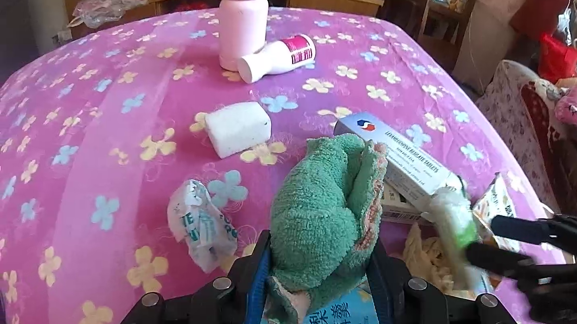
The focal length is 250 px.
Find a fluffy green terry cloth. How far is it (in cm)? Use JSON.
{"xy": [322, 213], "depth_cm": 10.6}
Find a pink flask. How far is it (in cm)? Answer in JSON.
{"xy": [243, 16], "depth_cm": 25.6}
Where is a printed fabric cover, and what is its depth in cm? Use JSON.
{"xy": [121, 109], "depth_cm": 24.4}
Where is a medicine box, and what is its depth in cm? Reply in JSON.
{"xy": [407, 161], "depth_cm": 20.2}
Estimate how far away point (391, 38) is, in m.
0.541
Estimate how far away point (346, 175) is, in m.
0.133
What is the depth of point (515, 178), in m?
0.306
